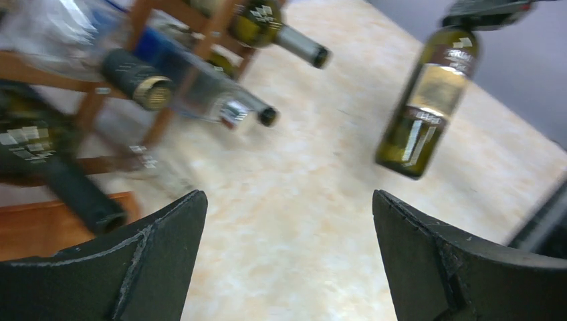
What's the depth to the spot at (297, 133)? Roughly is fine. Tell me briefly. -> Maybe 50 cm.
Give the 3D distance separating the spot at (124, 243) and the spot at (400, 152). Roughly is fine. Answer in a sentence. -> It comes to 36 cm.
Estimate the distance that separates the spot at (247, 141) and the spot at (459, 170). Roughly is fine. Answer in a sentence. -> They're about 38 cm apart.
What is the distance between the camera and the spot at (247, 141)? Roughly is fine. Tell me briefly. -> About 47 cm.
Depth to the spot at (398, 233), please. Roughly is fine. Tell me briefly. -> Maybe 11 cm.
Is the spot at (124, 243) further back in the scene than the spot at (459, 170)? -> Nope.
What depth would a depth sensor at the camera report for the spot at (400, 152)? Roughly is fine. Tell me briefly. -> Estimated at 38 cm.
